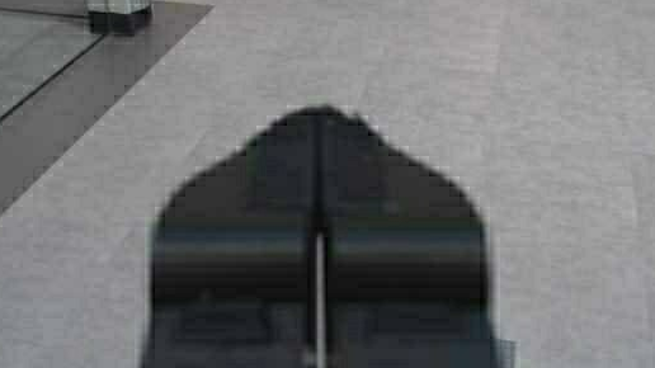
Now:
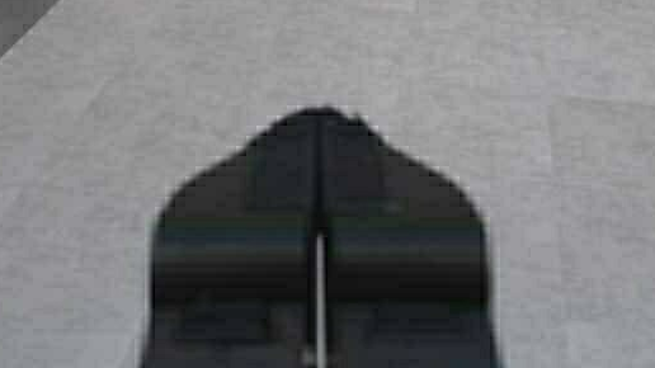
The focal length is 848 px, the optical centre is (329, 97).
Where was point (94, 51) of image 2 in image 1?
[193, 106]
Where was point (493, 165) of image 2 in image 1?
[577, 218]
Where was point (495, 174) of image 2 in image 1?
[580, 226]
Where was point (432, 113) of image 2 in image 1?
[516, 168]
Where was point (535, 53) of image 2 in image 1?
[616, 113]
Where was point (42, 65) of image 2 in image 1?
[145, 118]
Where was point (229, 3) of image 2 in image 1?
[317, 63]
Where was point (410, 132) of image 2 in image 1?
[495, 185]
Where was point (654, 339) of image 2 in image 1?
out of view
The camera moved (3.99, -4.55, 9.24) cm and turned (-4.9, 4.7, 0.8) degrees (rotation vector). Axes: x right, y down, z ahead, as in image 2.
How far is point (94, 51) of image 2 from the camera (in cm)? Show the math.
Match in image 1: (193, 106)
Lens distortion: small
Without the rotation = (193, 106) rotated by (4.9, -4.7, -0.8) degrees = (120, 35)
Parallax in x = 120 - 94 = 26 px
Pixels from centre = 120 - 329 = -209 px
Depth = (focal length × move right - pixels from centre × move ahead) / parallax = (848 × 3.99 - (-209) × 9.24) / 26 = (3383.52 - (-1931.16)) / 26 = 5314.68 / 26 = 204.4 cm
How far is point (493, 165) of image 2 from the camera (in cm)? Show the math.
Match in image 1: (577, 218)
Lens distortion: small
Without the rotation = (577, 218) rotated by (4.9, -4.7, -0.8) degrees = (502, 140)
Parallax in y = 140 - 165 = -25 px
Pixels from centre = 140 - 97 = 43 px
Depth = (focal length × move down - pixels from centre × move ahead) / parallax = (848 × (-4.55) - 43 × 9.24) / (-25) = (-3858.4 - 397.32) / (-25) = -4255.72 / (-25) = 170.2 cm
